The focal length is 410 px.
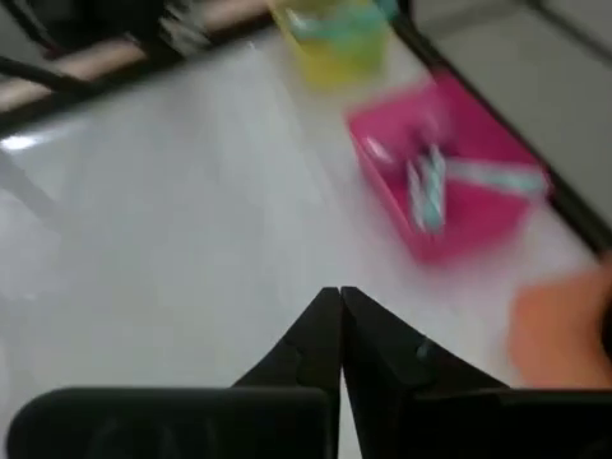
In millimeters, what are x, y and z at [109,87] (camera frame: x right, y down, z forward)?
(-341, -246, 704)

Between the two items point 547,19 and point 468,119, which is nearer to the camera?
point 468,119

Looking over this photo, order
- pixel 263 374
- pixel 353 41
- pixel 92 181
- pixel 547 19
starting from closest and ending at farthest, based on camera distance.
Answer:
pixel 263 374 < pixel 353 41 < pixel 92 181 < pixel 547 19

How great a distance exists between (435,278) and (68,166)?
55.5 centimetres

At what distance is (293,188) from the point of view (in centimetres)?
49.4

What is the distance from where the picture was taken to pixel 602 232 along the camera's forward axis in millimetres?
367

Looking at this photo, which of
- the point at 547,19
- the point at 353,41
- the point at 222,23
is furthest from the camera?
the point at 547,19

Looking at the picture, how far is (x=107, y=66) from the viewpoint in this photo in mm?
734

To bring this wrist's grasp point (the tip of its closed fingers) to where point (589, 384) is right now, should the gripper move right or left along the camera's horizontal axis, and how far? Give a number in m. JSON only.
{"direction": "right", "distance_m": 0.202}

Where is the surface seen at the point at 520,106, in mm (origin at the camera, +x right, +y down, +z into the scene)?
(845, -484, 1634)

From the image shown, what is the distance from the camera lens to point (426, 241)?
14.09 inches

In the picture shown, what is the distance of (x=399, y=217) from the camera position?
0.378 m

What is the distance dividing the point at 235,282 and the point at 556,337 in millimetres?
293

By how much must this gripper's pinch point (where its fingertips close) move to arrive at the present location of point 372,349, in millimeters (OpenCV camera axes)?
(4, 2, -36)

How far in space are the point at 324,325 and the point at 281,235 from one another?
0.379m

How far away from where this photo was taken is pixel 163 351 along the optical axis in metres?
0.405

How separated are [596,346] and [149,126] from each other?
612 mm

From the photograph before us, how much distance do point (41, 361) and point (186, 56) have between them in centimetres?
52.7

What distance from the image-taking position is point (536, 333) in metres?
0.312

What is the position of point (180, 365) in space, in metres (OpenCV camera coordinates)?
(-0.121, 0.131, 0.393)

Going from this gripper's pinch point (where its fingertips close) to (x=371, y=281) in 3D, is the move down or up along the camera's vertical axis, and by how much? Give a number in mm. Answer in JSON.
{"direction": "down", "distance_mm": 31}

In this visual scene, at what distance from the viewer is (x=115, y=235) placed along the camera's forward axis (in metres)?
0.512

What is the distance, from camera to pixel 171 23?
27.34 inches

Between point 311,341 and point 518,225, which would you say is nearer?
point 311,341

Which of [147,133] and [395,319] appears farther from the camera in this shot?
[147,133]

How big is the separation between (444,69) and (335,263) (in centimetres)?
31.4

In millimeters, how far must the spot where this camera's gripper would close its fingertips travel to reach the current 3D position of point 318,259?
321
